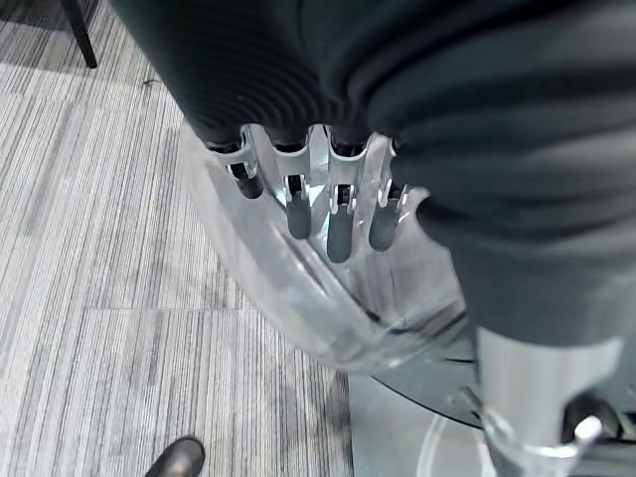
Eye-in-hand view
Operator: How far is the point at x=339, y=124 from me, looking through this camera?
Robot: 81 mm.
Operator: Work out how far the point at x=575, y=372 is from the camera's viewpoint.
Robot: 65 mm.
Operator: What margin of depth does the point at x=302, y=411 have over the point at x=596, y=46?
Robot: 519 mm.
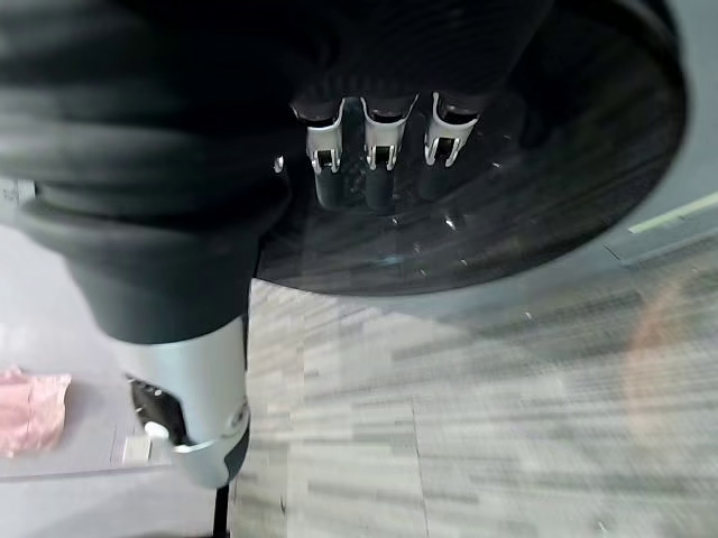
Operator: How far is the point at x=22, y=451 from me, looking through this camera?
Robot: 968 mm.
Operator: Work out how far the point at x=614, y=175 is from the camera's viewpoint.
Robot: 242 mm.
Operator: What margin of depth does the point at x=698, y=302 have over the point at x=156, y=325?
Robot: 408 mm.
